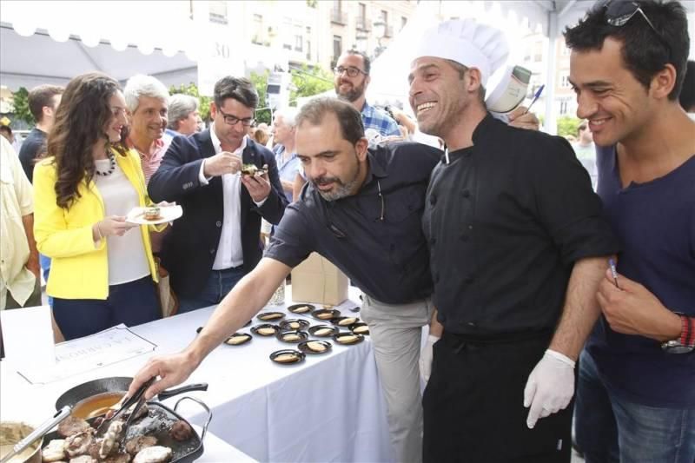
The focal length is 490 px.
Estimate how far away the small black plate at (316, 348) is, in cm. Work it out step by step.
Endpoints: (297, 347), (331, 347)
Actual size ≈ 15.0 cm
Size in pixels = 331 - 297 = 34 px
Depth = focal length × actual size / size in pixels = 490 × 15.0 / 34 = 216.2 cm
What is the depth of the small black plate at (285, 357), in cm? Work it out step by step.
Endpoints: (269, 357), (305, 357)
Actual size ≈ 15.0 cm
Size in pixels = 305 - 269 = 36 px
Depth = focal length × actual size / size in pixels = 490 × 15.0 / 36 = 204.2 cm
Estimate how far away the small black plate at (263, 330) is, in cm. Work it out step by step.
Endpoints: (250, 330), (279, 330)
Actual size ≈ 14.2 cm
Size in pixels = 279 - 250 = 29 px
Depth = focal length × actual size / size in pixels = 490 × 14.2 / 29 = 239.9 cm
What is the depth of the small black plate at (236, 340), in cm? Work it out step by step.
Endpoints: (226, 339), (252, 339)
Actual size ≈ 11.6 cm
Size in pixels = 252 - 226 = 26 px
Depth = focal length × actual size / size in pixels = 490 × 11.6 / 26 = 218.6 cm
